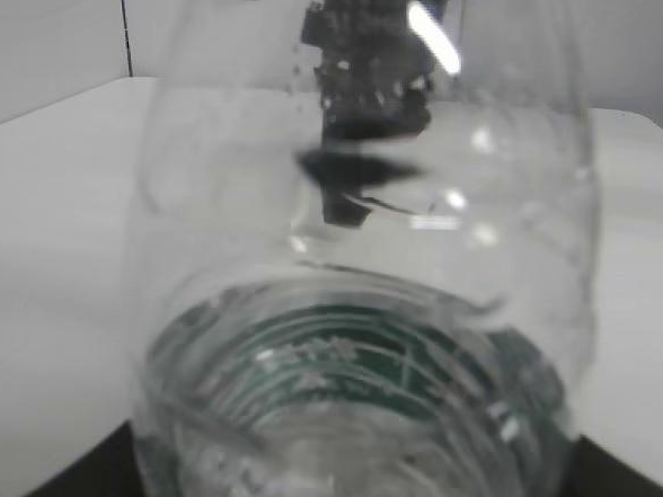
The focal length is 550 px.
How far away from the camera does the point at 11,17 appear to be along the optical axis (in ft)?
1.545

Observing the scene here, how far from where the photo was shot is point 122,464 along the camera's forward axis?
0.262ft

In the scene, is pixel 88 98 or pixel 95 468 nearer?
pixel 95 468

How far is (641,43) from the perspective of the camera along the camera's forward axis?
589 mm

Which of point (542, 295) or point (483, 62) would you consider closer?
point (542, 295)

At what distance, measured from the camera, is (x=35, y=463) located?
0.170m

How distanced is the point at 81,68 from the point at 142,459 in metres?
0.593

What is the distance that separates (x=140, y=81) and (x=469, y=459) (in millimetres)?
631

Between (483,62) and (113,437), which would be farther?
(483,62)

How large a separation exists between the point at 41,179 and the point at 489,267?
0.299 meters

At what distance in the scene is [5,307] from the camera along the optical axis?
245mm

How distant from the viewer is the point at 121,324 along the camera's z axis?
23.7 centimetres

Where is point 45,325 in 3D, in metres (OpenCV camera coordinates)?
(-0.120, 0.032, 0.234)

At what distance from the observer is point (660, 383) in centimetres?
22.5

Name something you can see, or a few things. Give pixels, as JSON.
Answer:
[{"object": "bottle", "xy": [361, 356]}]

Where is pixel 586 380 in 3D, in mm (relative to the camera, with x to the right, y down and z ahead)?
(104, 54, 230)

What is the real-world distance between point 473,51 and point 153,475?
60.7cm

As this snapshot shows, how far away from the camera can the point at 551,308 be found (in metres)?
0.290
